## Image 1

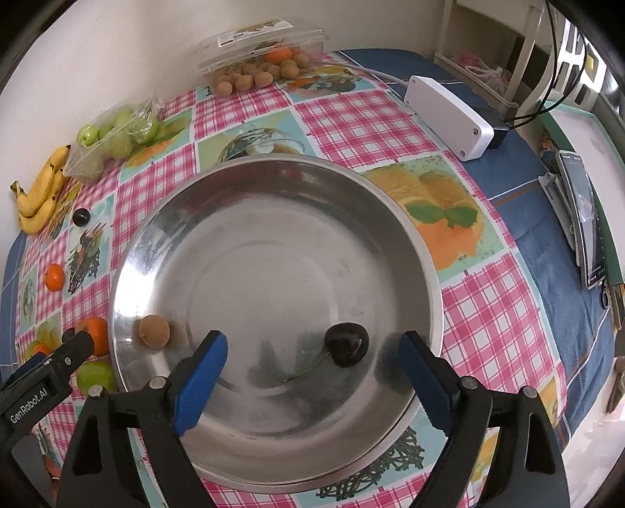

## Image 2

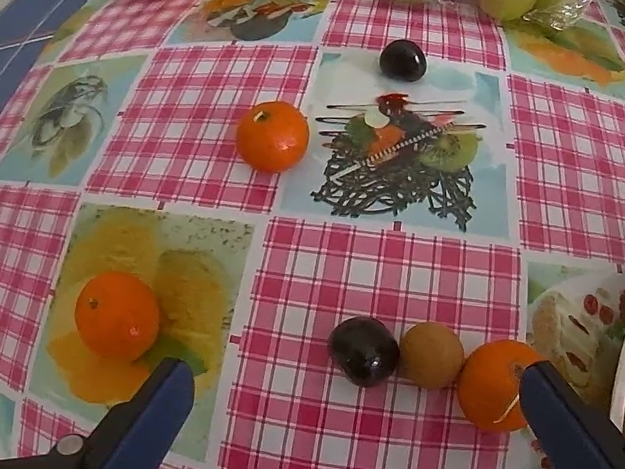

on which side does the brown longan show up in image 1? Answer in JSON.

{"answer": "left"}

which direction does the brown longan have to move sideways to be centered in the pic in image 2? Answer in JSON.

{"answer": "left"}

